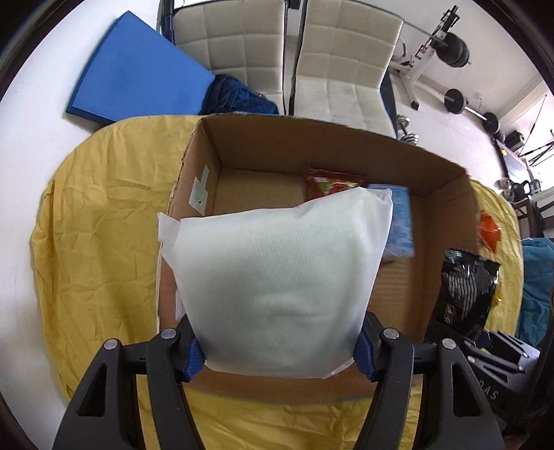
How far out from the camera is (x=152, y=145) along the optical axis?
0.922 feet

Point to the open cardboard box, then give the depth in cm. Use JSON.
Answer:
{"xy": [447, 215], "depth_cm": 22.7}

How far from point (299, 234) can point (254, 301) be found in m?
0.03

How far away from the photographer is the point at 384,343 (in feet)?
0.23

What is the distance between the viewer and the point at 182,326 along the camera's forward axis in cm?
8.3

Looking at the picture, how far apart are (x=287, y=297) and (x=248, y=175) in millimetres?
223

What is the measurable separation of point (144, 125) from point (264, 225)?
0.38 m

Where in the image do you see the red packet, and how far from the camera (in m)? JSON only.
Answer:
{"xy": [329, 182], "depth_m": 0.250}

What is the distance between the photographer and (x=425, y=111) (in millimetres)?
1276

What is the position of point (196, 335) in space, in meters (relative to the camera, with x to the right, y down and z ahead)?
(-0.035, 0.044, 0.081)

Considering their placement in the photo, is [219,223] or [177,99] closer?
[219,223]

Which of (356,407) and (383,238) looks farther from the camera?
(356,407)

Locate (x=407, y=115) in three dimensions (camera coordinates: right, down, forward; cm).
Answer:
(101.2, -93.1, 123.5)

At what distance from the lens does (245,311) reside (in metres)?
0.08

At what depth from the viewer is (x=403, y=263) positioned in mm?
262

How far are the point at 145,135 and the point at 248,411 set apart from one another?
463 millimetres

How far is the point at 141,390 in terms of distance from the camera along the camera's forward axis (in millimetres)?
197

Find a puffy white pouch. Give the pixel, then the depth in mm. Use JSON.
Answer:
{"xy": [277, 277], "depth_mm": 75}

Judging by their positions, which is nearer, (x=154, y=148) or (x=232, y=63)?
(x=154, y=148)

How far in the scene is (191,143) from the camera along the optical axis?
0.559 ft
